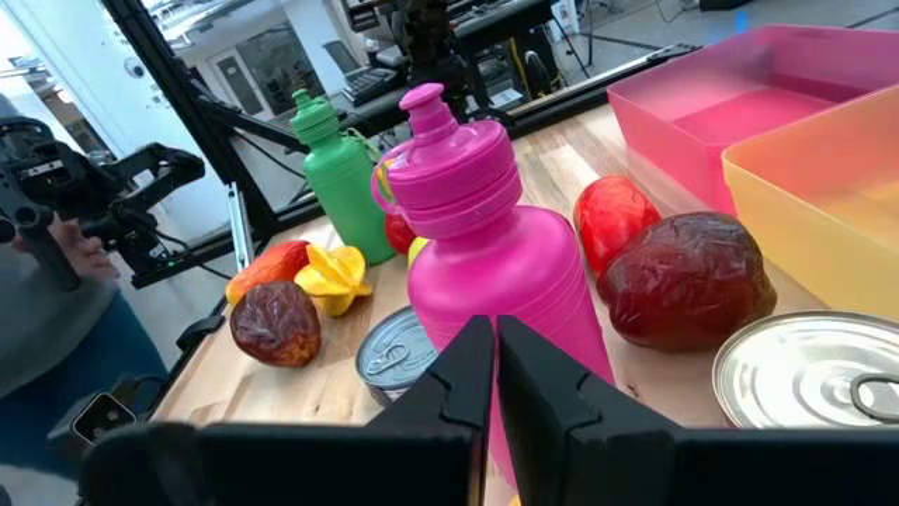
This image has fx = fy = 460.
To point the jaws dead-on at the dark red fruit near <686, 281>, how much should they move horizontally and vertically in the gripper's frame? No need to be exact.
Go 11 cm right and 4 cm down.
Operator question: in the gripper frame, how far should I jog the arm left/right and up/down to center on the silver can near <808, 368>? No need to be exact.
Go 14 cm right and 6 cm down.
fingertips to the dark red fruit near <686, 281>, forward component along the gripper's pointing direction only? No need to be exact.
About 12 cm, forward only.
